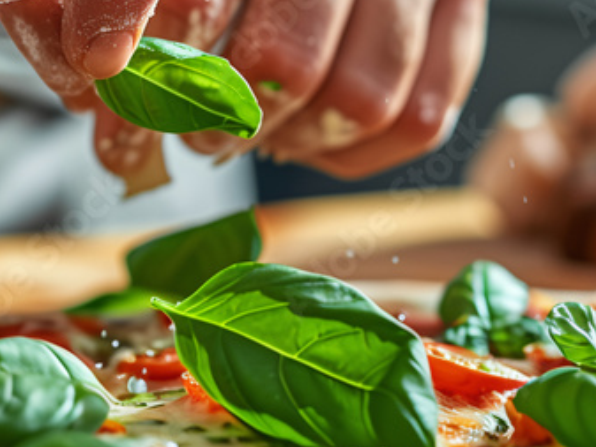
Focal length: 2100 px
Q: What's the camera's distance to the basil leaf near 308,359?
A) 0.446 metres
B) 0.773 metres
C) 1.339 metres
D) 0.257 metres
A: A)
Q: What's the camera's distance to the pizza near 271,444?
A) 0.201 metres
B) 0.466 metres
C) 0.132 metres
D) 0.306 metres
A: B)
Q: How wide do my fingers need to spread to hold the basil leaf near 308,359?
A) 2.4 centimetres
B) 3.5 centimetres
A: B)
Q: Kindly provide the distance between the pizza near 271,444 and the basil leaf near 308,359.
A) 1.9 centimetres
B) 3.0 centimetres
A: B)
